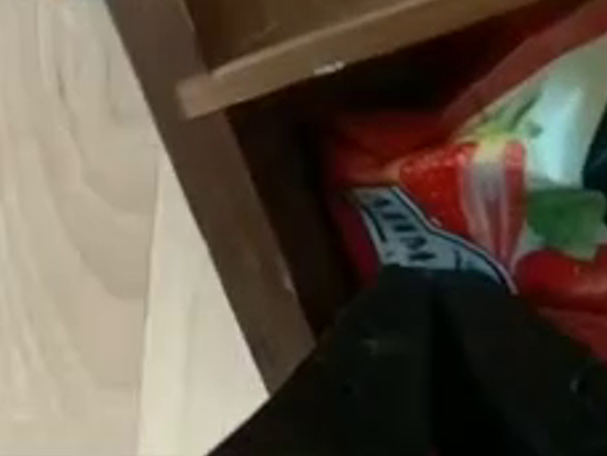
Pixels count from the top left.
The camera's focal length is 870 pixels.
How far is the surface at (421, 313) located from the surface at (299, 406) (cm)?

2.3

Quick one: depth of the surface at (525, 1) (cm)?

9.1

I'd like the distance from the camera to the surface at (421, 313). Report lengths in cm.

8.8

How far away from the viewer does the surface at (453, 150) sit (cm)?

9.4

How far off is the surface at (344, 398) from whoever took this picture (cm)?

6.9

Tell me the distance between the surface at (525, 1) and the surface at (344, 398). Report lengths in cm.

4.9

Which is nearer to the camera, would you say: the surface at (299, 406) or the surface at (65, 452)?

surface at (299, 406)

